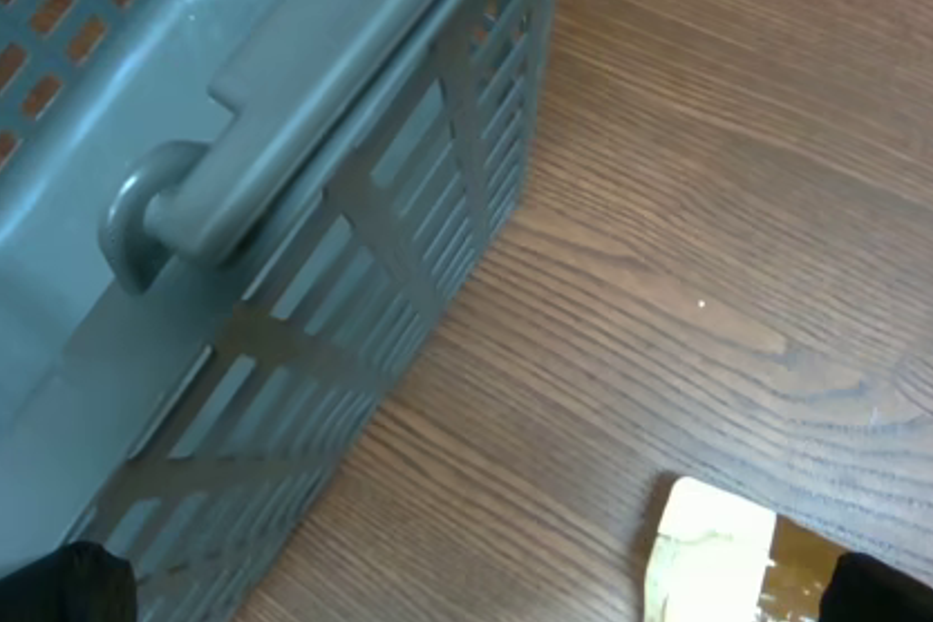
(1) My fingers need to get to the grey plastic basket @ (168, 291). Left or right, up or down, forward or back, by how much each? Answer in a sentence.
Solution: The grey plastic basket is 1.9 in to the left, 1.0 in up and 1.5 in forward.
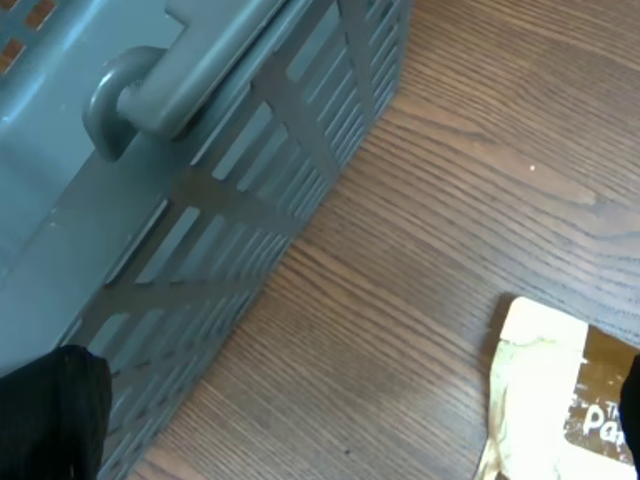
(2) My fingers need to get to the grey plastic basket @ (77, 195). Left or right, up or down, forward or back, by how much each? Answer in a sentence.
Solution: The grey plastic basket is 2.4 in to the left, 0.7 in up and 1.3 in forward.
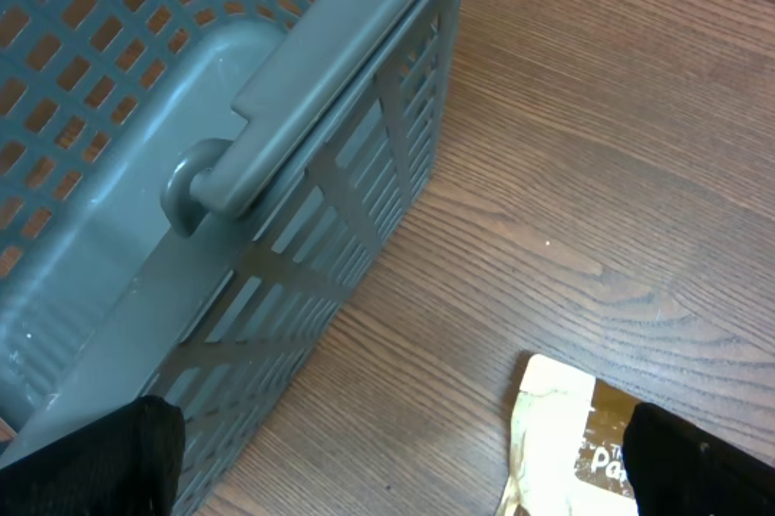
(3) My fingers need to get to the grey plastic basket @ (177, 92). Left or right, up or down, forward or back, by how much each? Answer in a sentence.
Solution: The grey plastic basket is 7.4 in to the left, 1.0 in up and 13.5 in forward.
